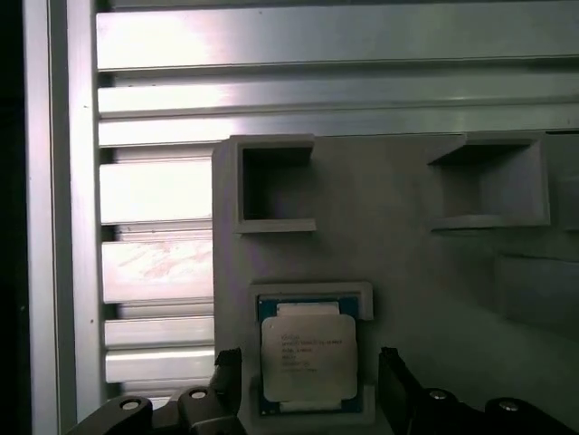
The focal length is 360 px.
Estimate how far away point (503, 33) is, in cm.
19.0
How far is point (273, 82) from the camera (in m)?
0.188
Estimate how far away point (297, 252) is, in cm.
17.8
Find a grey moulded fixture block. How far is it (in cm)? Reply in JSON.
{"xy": [272, 163], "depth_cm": 16.9}
